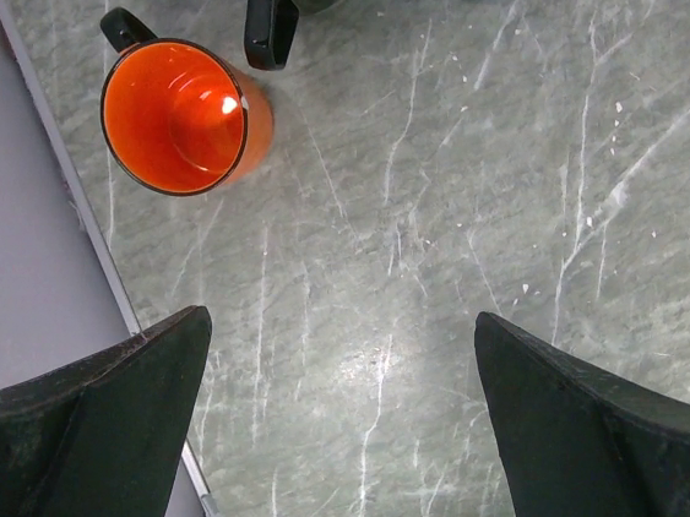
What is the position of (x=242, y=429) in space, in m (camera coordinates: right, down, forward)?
(-0.090, 0.149, 0.417)

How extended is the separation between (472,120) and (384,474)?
0.994ft

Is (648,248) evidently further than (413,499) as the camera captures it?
No

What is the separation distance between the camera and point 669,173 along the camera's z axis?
34.4 cm

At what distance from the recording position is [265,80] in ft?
1.148

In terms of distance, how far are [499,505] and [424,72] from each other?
36.5 centimetres

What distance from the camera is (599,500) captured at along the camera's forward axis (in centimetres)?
8.2

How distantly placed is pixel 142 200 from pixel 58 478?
13.16 inches

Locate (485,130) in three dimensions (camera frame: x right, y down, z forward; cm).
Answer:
(10.2, -9.3, 34.7)

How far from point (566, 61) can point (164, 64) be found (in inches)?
10.63

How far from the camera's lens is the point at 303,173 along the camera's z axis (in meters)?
0.363

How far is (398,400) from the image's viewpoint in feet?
1.312

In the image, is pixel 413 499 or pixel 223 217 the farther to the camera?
pixel 413 499

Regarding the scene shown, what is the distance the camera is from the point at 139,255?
1.272 feet

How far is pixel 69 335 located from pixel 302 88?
0.258 m

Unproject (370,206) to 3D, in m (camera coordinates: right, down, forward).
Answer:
(0.019, -0.039, 0.365)

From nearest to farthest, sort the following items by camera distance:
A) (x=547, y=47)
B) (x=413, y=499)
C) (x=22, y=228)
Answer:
(x=547, y=47)
(x=22, y=228)
(x=413, y=499)

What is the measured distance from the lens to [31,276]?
349mm

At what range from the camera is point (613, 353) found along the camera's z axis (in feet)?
1.239

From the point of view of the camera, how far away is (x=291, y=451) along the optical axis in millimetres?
419

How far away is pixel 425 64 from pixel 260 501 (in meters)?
0.395

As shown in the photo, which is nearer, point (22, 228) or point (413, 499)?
point (22, 228)

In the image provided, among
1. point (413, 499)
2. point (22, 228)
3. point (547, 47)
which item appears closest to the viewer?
point (547, 47)
